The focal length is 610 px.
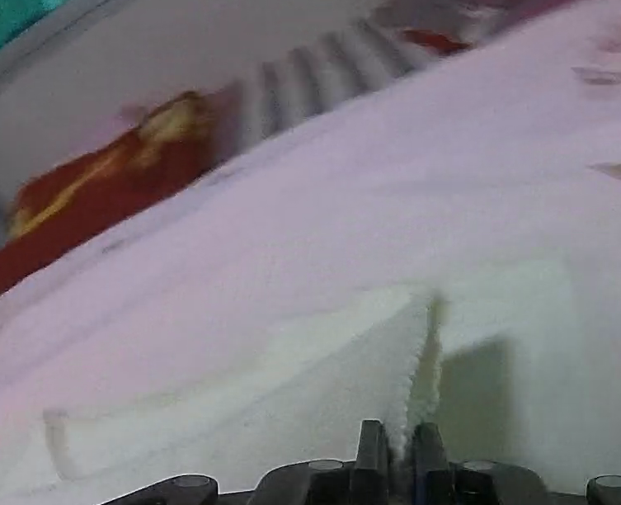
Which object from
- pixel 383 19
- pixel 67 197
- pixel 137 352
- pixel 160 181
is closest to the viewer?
pixel 137 352

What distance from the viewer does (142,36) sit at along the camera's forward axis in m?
1.744

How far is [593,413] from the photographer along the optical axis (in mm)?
186

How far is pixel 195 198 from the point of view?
476mm

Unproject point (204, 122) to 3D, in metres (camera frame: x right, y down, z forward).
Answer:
(-0.251, -0.303, 1.406)

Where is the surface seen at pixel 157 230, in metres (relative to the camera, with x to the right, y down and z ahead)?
(-0.118, -0.017, 0.462)

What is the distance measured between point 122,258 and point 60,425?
158 millimetres

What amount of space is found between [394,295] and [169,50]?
169.7cm

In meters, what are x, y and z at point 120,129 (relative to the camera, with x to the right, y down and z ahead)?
(-0.605, -0.389, 1.855)

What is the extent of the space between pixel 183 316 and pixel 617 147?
26.0cm

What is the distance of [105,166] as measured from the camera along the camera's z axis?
1.345m

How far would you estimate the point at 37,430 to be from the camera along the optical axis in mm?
333

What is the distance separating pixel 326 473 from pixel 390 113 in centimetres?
36.1

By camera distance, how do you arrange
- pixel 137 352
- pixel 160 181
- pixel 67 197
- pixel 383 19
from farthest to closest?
pixel 383 19
pixel 67 197
pixel 160 181
pixel 137 352

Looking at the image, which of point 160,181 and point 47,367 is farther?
point 160,181

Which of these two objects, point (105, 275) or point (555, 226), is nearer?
point (555, 226)

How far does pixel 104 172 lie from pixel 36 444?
1.079 m

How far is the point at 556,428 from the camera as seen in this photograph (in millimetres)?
188

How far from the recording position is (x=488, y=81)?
0.405 meters

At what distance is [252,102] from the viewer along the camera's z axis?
1.546 meters

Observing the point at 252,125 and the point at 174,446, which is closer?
the point at 174,446

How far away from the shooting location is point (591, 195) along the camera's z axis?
27.4 cm

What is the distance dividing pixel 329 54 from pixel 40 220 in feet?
2.739
